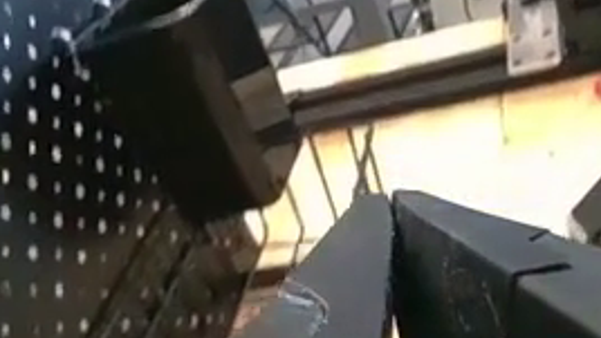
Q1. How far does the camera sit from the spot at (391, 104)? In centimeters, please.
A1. 74.3 cm.

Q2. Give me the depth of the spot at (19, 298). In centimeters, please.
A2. 36.1 cm.

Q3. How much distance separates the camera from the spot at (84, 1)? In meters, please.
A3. 0.448 m.

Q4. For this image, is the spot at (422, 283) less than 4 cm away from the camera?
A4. Nope.

